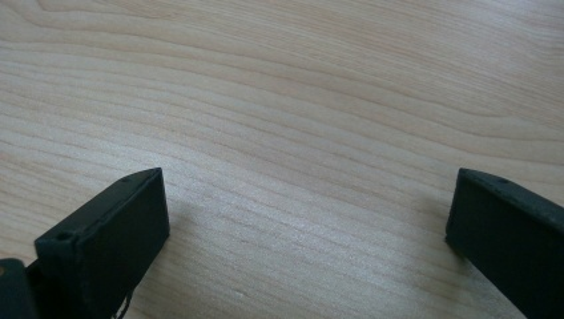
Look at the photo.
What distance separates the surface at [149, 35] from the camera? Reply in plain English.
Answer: Roughly 13.8 centimeters.
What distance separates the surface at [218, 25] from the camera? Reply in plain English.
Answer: Roughly 14.1 centimeters.
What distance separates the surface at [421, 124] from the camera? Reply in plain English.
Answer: Roughly 11.6 centimeters.
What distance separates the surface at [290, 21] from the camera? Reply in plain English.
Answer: Roughly 14.2 centimeters.
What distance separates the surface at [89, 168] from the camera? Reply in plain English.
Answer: Roughly 10.7 centimeters.
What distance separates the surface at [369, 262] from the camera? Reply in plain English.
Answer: Roughly 9.3 centimeters.
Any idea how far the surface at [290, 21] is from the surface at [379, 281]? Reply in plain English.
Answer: roughly 12.1 centimeters
